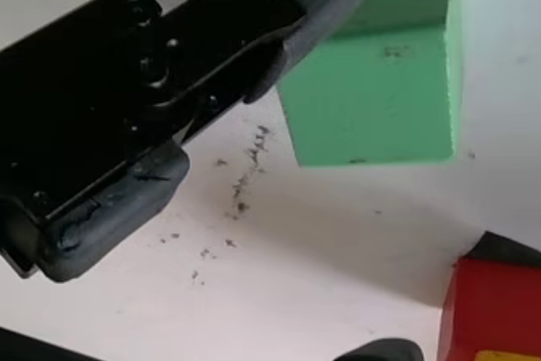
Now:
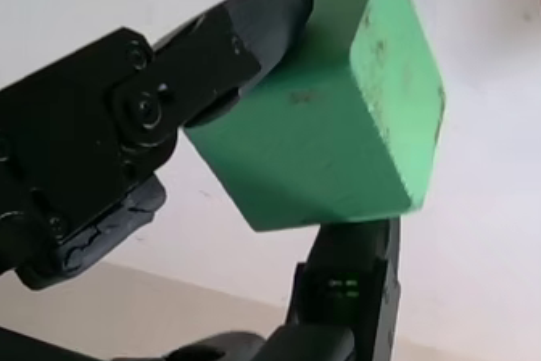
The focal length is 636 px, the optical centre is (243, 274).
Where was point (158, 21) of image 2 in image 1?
[128, 318]
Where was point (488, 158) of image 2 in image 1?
out of view
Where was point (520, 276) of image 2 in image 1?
out of view
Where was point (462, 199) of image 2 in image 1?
out of view
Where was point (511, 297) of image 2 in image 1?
out of view
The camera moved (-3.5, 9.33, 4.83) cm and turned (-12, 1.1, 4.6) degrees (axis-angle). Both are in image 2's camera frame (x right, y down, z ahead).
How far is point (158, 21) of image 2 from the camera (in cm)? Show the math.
Same point in image 1: (128, 318)
Lens distortion: small
Corrected for the turn = (128, 318) rotated by (12, -1.1, -4.6) degrees = (113, 194)
Disparity in y = 194 - 21 = 173 px
Pixels from centre = 194 - 274 = -80 px
Depth = (focal length × move down - pixels from centre × move ahead) / disparity = (636 × 9.33 - (-80) × 4.83) / 173 = (5933.88 - (-386.4)) / 173 = 6320.28 / 173 = 36.5 cm
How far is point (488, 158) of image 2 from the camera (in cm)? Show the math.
Same point in image 1: out of view, so can't triangulate
Depth ≈ 41.4 cm
